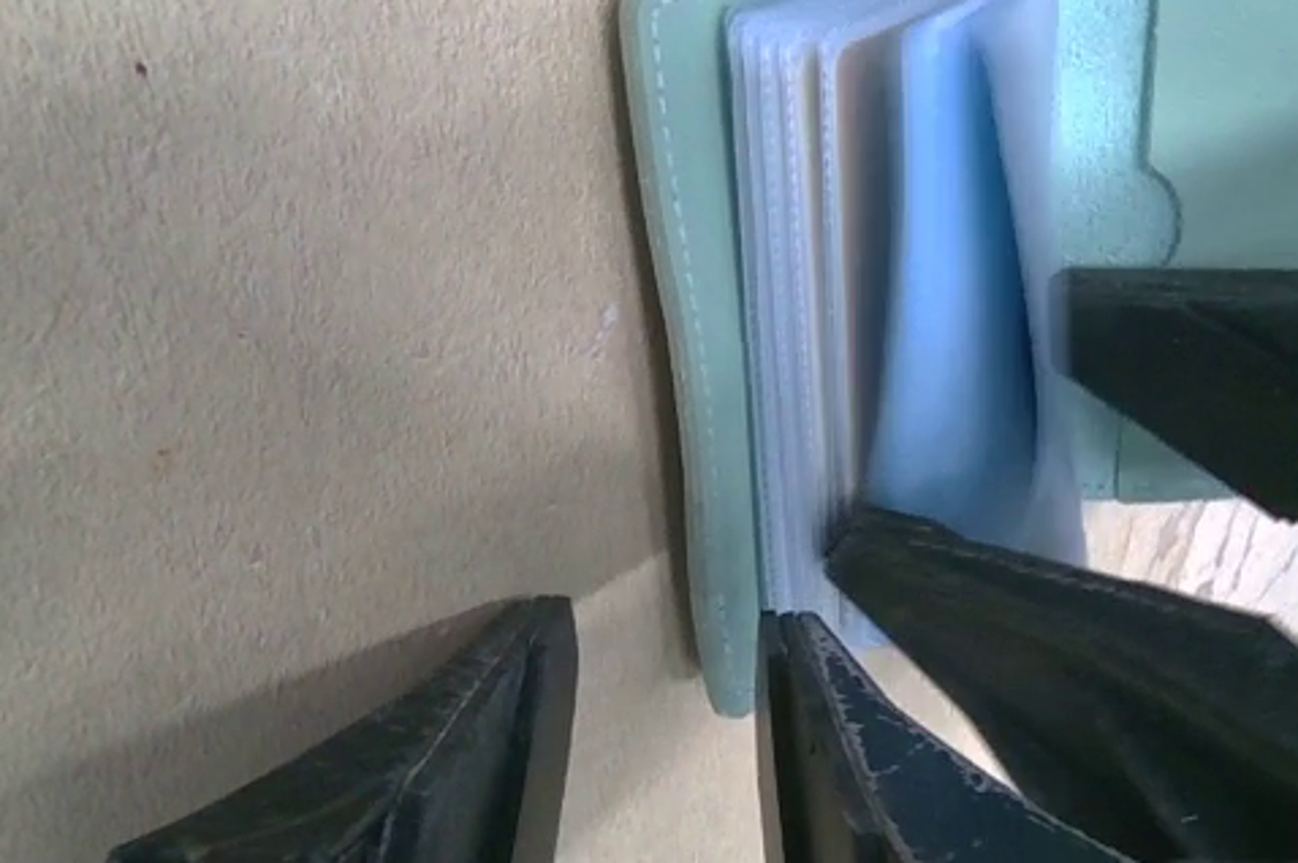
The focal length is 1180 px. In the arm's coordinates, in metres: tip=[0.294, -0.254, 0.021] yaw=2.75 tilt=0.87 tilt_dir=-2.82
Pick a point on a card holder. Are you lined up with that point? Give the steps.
Card holder: pixel (1291, 23)
Going straight down, the gripper lands at: (595, 591)
Gap right in the image ≈ 0.107 m
Gap up in the image ≈ 0.074 m
Image right, in the arm's axes = (cos(yaw), sin(yaw)) = (cos(2.75), sin(2.75)) = (-0.924, 0.382)
Image up, in the arm's axes = (-sin(yaw), cos(yaw)) = (-0.382, -0.924)
Move = gap right × image right + gap up × image up = 0.107 × (-0.924, 0.382) + 0.074 × (-0.382, -0.924) = (-0.127, -0.028) m
New position = tip + move = (0.294, -0.254) + (-0.127, -0.028) = (0.167, -0.282) m
Distance to move = √((-0.127)² + (-0.028)²) = 0.130 m
Lined up (within 0.02 m)? 0.130 ≥ 0.02, so no
